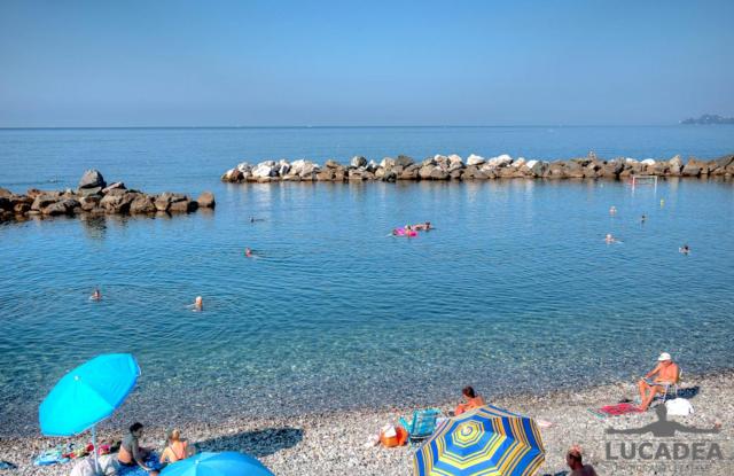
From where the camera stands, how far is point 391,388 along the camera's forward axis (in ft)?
71.4

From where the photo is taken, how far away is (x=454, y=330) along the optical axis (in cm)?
2745

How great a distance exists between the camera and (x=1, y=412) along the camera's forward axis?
20516 mm

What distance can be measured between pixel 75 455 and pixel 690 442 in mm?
17098

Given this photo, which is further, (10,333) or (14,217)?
(14,217)

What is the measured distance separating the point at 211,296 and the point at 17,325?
9575 mm

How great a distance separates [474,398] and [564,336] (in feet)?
38.5

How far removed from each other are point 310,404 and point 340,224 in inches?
1366

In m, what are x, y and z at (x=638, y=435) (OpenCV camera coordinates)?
(7.57, 5.50, 16.30)

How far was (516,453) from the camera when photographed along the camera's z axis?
37.6 feet

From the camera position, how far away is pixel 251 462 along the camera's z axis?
1044 centimetres

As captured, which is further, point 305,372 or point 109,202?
point 109,202

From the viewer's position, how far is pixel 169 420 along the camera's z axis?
19.7 metres

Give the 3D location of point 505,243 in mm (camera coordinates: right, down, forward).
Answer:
(10707, 444, 45250)

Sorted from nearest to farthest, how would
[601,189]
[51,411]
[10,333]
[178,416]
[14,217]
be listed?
1. [51,411]
2. [178,416]
3. [10,333]
4. [14,217]
5. [601,189]

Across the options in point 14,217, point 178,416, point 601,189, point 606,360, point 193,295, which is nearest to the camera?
point 178,416

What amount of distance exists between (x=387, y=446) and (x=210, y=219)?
150 ft

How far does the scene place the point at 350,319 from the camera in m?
29.3

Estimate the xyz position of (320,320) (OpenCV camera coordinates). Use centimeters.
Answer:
(-232, 413, 2923)

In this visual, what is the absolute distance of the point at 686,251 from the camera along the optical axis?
41.9 m

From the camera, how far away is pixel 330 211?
62.1m

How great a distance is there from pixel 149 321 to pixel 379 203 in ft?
132

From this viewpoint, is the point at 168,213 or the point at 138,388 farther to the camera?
the point at 168,213
